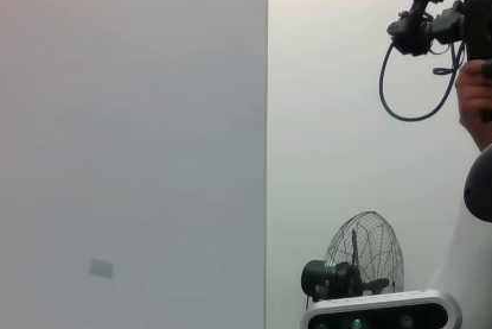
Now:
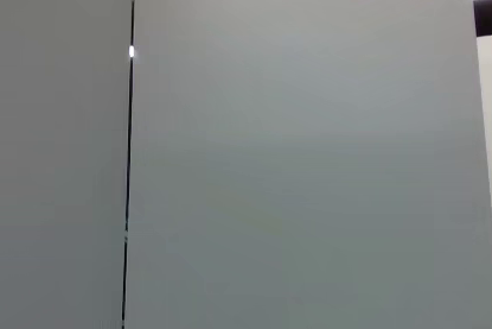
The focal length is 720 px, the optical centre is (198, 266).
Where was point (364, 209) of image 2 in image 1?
[164, 16]
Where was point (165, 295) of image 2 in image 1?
out of view
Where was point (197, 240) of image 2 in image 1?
[21, 41]
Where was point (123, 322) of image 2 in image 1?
out of view
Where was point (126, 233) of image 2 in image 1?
out of view
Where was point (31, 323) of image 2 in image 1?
out of view
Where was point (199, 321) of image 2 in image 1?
[23, 114]
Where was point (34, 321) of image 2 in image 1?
out of view
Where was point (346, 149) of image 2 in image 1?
out of view
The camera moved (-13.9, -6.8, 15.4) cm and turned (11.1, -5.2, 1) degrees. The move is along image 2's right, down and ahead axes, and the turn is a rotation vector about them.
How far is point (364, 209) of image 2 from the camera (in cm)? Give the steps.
In image 1: (164, 16)
Lens distortion: small
Without the rotation = (164, 16) rotated by (-11.1, 5.2, -1) degrees = (227, 164)
Parallax in x = 227 − 364 = -137 px
Pixels from centre = 227 − 198 = 29 px
Depth = (focal length × move right − pixels from centre × move ahead) ÷ parallax = (720 × (-13.9) − 29 × 15.4) ÷ (-137) = (-10008 − 446.6) ÷ (-137) = -10454.6 ÷ (-137) = 76.3 cm
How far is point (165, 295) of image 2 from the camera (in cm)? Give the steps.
In image 1: out of view, so can't triangulate
Depth by eye ≈ 81.5 cm
